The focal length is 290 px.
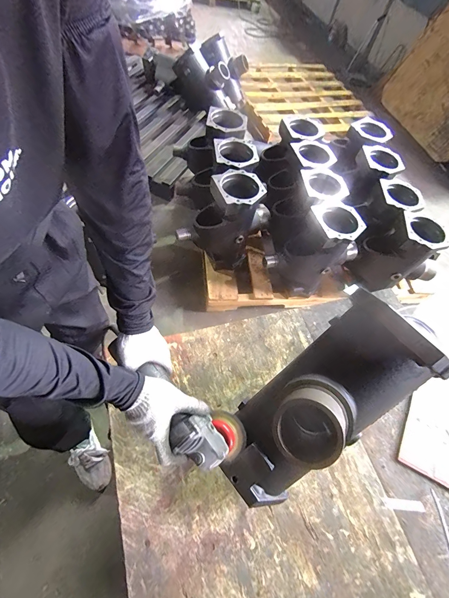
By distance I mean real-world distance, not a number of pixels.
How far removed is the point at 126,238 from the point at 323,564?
0.747 metres

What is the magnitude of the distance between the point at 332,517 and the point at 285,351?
1.271 feet

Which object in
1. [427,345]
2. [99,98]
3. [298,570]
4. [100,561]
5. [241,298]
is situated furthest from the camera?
[241,298]

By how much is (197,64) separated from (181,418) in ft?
7.387

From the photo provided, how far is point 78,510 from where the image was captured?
3.348ft

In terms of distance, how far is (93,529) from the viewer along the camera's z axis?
1.004 meters

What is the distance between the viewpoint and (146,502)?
1.990ft

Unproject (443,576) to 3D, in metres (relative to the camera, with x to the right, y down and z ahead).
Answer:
(0.466, 0.590, 0.619)

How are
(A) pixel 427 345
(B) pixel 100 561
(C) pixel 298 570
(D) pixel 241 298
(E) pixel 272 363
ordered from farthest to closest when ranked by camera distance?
(D) pixel 241 298 → (B) pixel 100 561 → (E) pixel 272 363 → (C) pixel 298 570 → (A) pixel 427 345

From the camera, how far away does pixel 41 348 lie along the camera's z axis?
37.3cm

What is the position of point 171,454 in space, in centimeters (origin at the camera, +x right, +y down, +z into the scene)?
(-8.2, 24.0, 44.7)

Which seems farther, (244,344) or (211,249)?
(211,249)

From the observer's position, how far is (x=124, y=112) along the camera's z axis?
31.0 cm

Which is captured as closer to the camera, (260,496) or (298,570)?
(260,496)

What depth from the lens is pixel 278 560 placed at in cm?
59.4

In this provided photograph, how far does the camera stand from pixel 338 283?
1.598 meters

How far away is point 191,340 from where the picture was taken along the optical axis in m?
0.804

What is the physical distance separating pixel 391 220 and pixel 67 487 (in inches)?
64.21

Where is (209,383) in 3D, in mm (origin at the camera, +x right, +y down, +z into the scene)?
(-38, 217, 752)

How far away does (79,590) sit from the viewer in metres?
0.924

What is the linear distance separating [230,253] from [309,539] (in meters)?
1.030

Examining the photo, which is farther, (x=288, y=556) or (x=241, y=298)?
(x=241, y=298)

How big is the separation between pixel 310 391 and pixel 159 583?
47.8 centimetres
